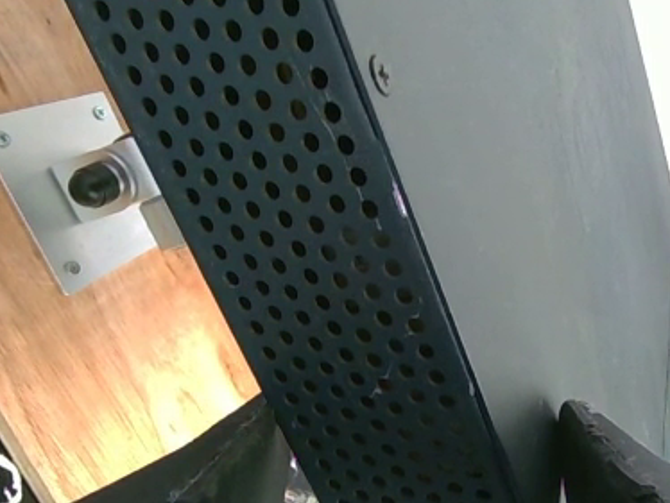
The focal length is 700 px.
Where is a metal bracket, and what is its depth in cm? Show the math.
Location: (36, 145)
Edges: (39, 106), (118, 265)
Apparent size = sqrt((118 - 39)^2 + (265 - 106)^2) = 178 px
Actual size: about 9.9 cm
Depth = focal length * actual size / apparent size = 700 * 9.9 / 178 = 38.9 cm
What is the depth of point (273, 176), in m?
0.106
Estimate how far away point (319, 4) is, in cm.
9.2
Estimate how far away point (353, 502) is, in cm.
13.5
